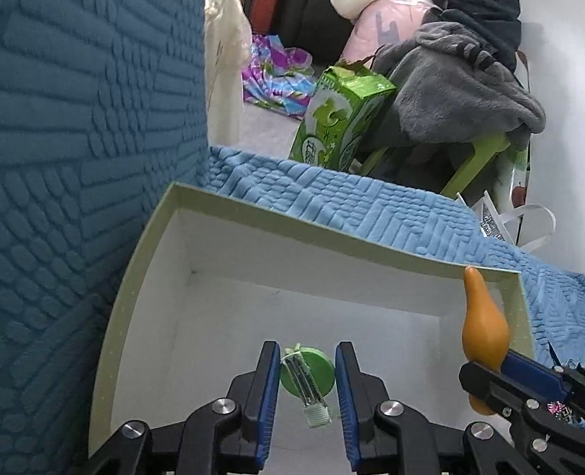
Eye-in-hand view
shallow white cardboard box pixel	(311, 230)
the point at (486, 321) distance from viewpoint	129 mm
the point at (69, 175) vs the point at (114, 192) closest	The point at (69, 175)
